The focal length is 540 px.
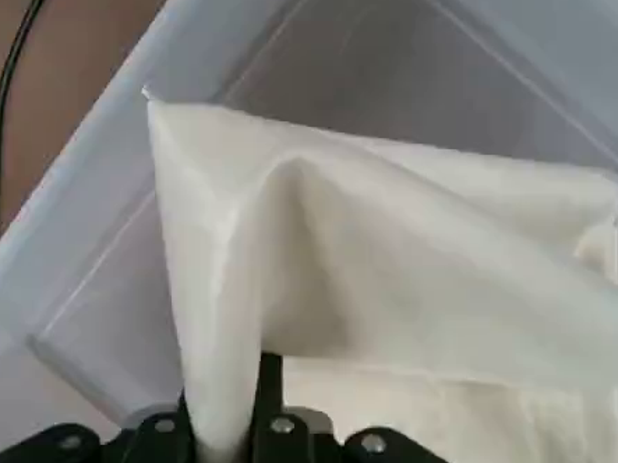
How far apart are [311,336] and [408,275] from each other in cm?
3.5

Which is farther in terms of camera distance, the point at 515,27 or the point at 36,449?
the point at 515,27

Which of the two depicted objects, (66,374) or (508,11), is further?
(66,374)

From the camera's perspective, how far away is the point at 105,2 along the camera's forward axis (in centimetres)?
26.7

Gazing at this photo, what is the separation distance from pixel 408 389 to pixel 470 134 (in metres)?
0.14

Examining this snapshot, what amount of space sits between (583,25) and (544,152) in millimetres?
90

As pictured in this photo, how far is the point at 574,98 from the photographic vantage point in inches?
9.98

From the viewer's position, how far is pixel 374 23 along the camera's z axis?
0.853 feet

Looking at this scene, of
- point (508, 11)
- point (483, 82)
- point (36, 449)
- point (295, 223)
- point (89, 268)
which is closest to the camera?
point (36, 449)

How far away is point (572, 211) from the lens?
0.615 ft

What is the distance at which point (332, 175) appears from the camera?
5.87 inches

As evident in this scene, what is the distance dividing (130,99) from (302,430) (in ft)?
0.44

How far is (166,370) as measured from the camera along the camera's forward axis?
1.039 feet

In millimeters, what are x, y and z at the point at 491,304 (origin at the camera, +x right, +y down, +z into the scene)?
(53, 21, 165)

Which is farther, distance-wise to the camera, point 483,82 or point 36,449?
point 483,82

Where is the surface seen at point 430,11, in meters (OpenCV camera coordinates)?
(0.057, -0.104, 0.257)

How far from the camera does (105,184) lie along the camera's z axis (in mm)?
234

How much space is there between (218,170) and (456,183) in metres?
0.09

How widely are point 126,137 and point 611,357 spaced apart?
0.18 metres

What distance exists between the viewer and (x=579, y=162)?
0.881 feet

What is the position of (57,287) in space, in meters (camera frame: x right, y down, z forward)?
(-0.143, 0.032, 0.299)

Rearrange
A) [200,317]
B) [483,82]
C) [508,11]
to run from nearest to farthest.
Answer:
[200,317], [508,11], [483,82]

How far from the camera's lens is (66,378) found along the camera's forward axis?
12.69 inches
